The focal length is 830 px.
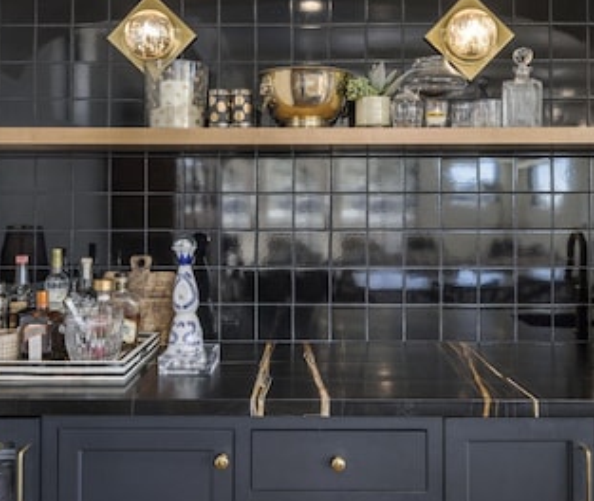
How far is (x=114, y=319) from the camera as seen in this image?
2037 millimetres

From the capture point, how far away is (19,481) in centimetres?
176

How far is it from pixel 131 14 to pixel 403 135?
36.2 inches

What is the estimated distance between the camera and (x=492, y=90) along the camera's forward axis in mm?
2524

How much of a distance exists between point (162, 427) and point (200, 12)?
1340 mm

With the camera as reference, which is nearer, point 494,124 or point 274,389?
point 274,389

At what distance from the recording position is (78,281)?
2.46m

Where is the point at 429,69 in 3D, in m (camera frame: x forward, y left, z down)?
(2.42, -0.38, -0.51)

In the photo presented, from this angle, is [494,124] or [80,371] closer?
[80,371]

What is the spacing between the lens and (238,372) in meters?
2.09

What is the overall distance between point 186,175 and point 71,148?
0.35m

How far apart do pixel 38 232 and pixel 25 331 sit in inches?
22.0

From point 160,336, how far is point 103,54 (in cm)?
87

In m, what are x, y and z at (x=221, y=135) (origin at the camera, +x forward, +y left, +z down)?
(2.16, 0.19, -0.29)

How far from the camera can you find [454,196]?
8.30 feet

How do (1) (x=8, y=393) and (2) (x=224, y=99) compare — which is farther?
(2) (x=224, y=99)

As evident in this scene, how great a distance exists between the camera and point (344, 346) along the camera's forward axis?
2469mm

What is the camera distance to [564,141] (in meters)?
2.19

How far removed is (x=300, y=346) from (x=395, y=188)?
0.56 m

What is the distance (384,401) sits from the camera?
5.73 ft

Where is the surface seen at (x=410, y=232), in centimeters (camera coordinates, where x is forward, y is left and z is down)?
(252, -35, -5)
